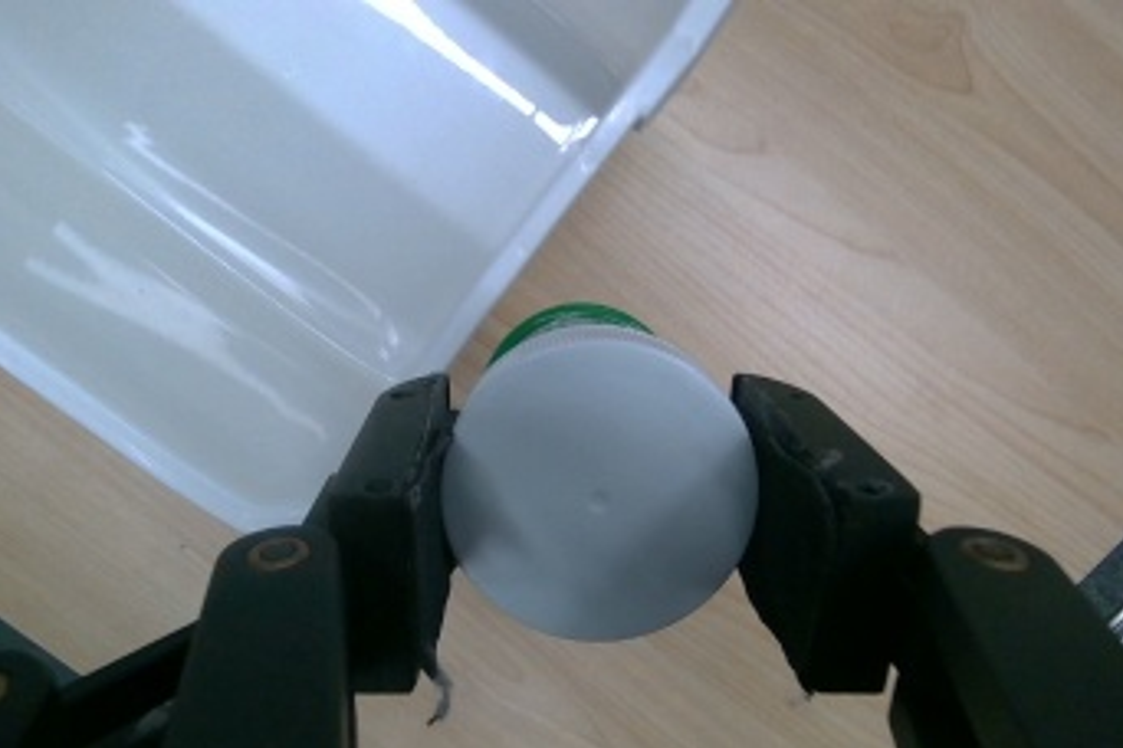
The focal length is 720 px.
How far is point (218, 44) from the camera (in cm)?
26.1
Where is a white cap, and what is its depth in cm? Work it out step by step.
Position in the image: (599, 470)
Endpoints: (600, 326), (600, 638)
Size in the image = 638 - 326 = 312 px
True size: about 4.0 cm
Depth = focal length * true size / size in the image = 720 * 4.0 / 312 = 9.2 cm
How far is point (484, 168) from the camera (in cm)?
26.6
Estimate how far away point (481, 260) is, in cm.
27.2
